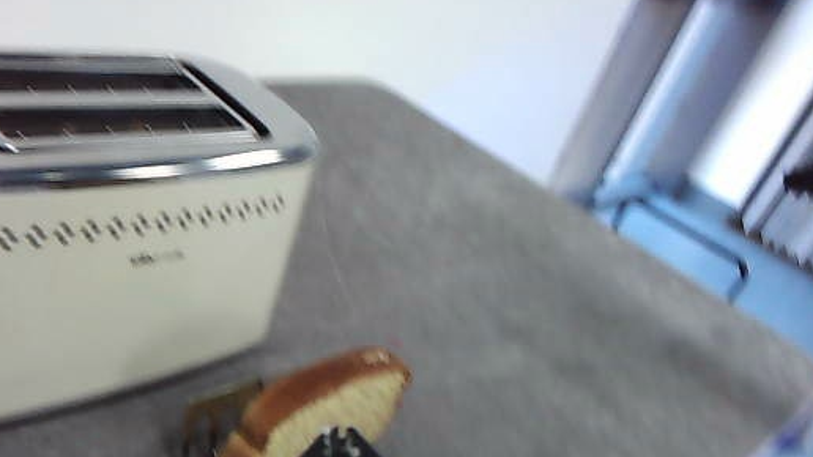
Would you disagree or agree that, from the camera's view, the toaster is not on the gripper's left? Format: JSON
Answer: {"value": "disagree"}
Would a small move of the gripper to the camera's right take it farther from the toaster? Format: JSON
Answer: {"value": "yes"}
